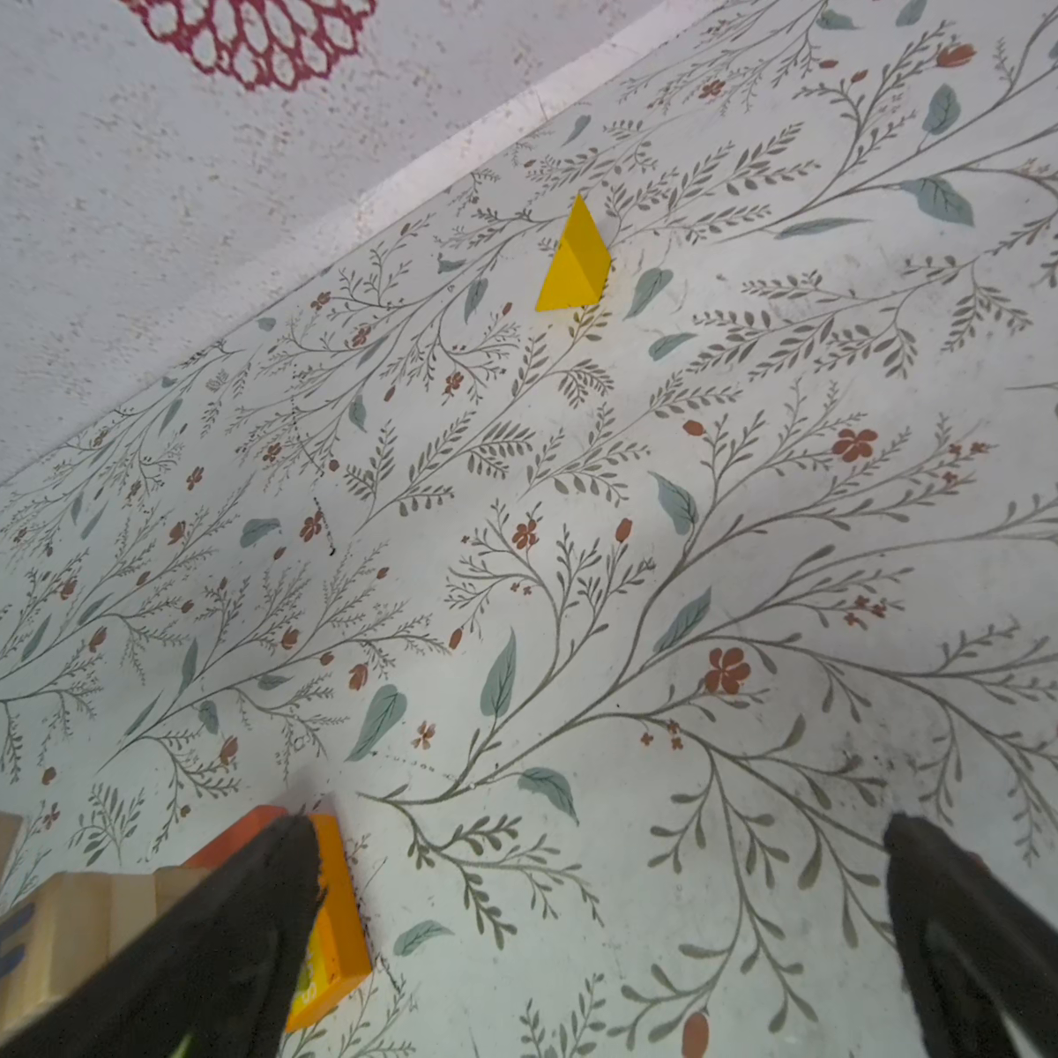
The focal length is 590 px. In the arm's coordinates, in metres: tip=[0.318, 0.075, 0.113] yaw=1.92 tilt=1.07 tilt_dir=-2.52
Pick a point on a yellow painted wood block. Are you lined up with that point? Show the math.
Yellow painted wood block: at (336, 960)
Spot straight below the gripper: (751, 871)
Error right in the picture ≈ -0.139 m
Error up in the picture ≈ -0.023 m
Picture right, in the arm's axes = (cos(yaw), sin(yaw)) = (cos(1.92), sin(1.92)) = (-0.342, 0.940)
Picture up, in the arm's axes = (-sin(yaw), cos(yaw)) = (-0.940, -0.342)
Move = error right × picture right + error up × picture up = -0.139 × (-0.342, 0.940) + (-0.023) × (-0.940, -0.342) = (0.069, -0.123) m
Target = tip + move = (0.318, 0.075) + (0.069, -0.123) = (0.387, -0.048) m
Length of the move = √(0.069² + (-0.123)²) = 0.141 m
Lined up (within 0.02 m)? 0.141 ≥ 0.02, so no
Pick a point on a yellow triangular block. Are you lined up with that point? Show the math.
Yellow triangular block: at (577, 277)
Spot straight below the gripper: (751, 871)
Error right in the picture ≈ -0.049 m
Error up in the picture ≈ 0.243 m
Picture right, in the arm's axes = (cos(yaw), sin(yaw)) = (cos(1.92), sin(1.92)) = (-0.342, 0.940)
Picture up, in the arm's axes = (-sin(yaw), cos(yaw)) = (-0.940, -0.342)
Move = error right × picture right + error up × picture up = -0.049 × (-0.342, 0.940) + 0.243 × (-0.940, -0.342) = (-0.212, -0.129) m
Target = tip + move = (0.318, 0.075) + (-0.212, -0.129) = (0.106, -0.054) m
Length of the move = √((-0.212)² + (-0.129)²) = 0.248 m
Lined up (within 0.02 m)? 0.248 ≥ 0.02, so no
